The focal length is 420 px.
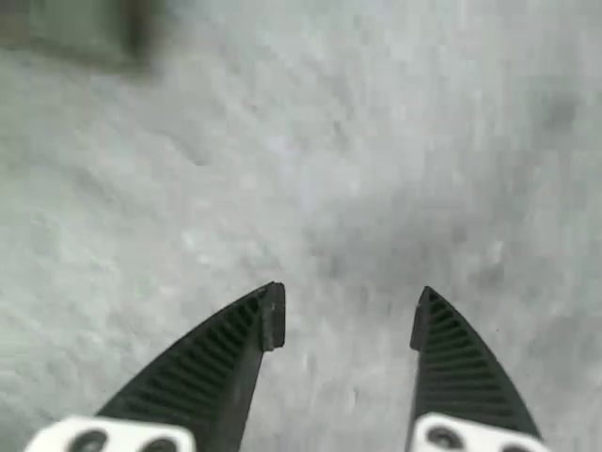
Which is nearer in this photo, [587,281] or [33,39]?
[33,39]

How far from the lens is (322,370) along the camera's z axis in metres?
0.167

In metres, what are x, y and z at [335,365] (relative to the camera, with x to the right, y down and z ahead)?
(0.009, 0.054, 0.166)

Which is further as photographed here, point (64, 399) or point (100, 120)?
point (64, 399)

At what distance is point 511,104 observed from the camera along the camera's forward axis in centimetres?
13.0

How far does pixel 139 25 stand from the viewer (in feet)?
0.393

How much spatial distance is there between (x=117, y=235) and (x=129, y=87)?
49 millimetres

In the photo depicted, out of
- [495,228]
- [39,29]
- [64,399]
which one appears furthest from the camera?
[64,399]

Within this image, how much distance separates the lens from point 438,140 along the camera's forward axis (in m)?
0.134

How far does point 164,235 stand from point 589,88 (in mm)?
142

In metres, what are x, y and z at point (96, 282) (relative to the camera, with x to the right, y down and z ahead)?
(-0.076, 0.020, 0.150)

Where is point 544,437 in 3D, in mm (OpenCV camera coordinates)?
(99, 91, 183)

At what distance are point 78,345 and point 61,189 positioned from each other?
6.0 centimetres

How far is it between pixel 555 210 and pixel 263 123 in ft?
0.332

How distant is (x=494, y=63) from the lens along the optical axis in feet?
0.410

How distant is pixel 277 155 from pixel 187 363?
6.9 centimetres

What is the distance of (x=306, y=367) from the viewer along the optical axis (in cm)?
16.6

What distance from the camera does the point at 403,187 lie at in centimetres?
14.0

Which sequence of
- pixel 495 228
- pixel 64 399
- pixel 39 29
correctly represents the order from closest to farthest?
pixel 39 29, pixel 495 228, pixel 64 399

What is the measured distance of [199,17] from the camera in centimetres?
11.8

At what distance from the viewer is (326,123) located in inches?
5.16

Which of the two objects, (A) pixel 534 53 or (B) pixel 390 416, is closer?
(A) pixel 534 53

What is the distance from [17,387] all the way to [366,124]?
0.166m
